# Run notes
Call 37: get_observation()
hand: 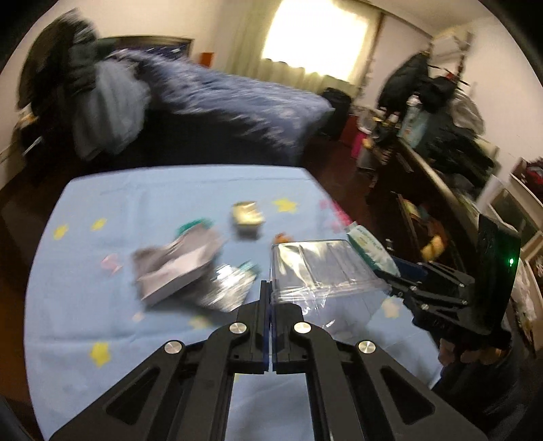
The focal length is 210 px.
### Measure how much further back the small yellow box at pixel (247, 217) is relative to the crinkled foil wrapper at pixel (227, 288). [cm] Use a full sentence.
The camera's distance to the small yellow box at pixel (247, 217) is greater than its distance to the crinkled foil wrapper at pixel (227, 288) by 8.7cm.

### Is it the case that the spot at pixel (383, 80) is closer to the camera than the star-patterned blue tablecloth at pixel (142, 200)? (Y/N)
N

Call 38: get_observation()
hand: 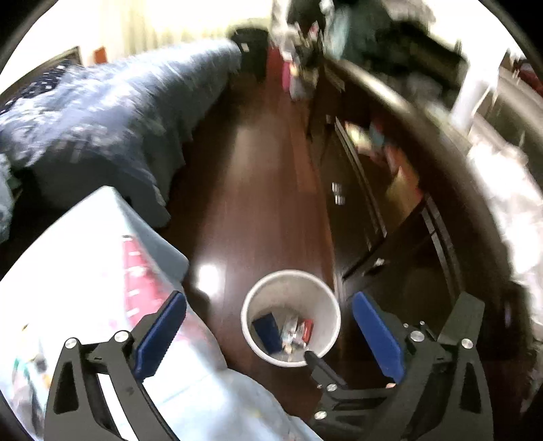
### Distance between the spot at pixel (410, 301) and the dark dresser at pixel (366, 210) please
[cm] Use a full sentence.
The segment joining the spot at pixel (410, 301) and the dark dresser at pixel (366, 210) has a length of 29.6cm.

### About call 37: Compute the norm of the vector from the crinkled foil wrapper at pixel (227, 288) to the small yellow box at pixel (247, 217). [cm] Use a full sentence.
The distance of the crinkled foil wrapper at pixel (227, 288) from the small yellow box at pixel (247, 217) is about 12.2cm.

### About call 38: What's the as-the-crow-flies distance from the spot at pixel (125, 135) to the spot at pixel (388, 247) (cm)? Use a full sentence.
The straight-line distance between the spot at pixel (125, 135) and the spot at pixel (388, 247) is 66.8cm.

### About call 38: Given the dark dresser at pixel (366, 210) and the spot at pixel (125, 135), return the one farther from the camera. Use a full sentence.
From the camera's viewpoint, the farther of the dark dresser at pixel (366, 210) and the spot at pixel (125, 135) is the dark dresser at pixel (366, 210).

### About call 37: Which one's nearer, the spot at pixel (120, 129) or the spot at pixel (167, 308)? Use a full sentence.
Comparing the spot at pixel (120, 129) with the spot at pixel (167, 308), the nearer to the camera is the spot at pixel (167, 308).

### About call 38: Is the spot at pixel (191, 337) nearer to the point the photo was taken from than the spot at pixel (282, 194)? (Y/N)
Y

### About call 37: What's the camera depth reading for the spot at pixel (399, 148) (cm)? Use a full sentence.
The photo places the spot at pixel (399, 148) at a depth of 118.5cm.

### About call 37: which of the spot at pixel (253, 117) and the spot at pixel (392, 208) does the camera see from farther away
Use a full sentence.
Of the spot at pixel (253, 117) and the spot at pixel (392, 208), the one with the larger depth is the spot at pixel (392, 208).

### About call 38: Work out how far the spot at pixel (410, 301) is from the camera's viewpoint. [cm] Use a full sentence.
Judging by eye, the spot at pixel (410, 301) is 32.5cm from the camera.

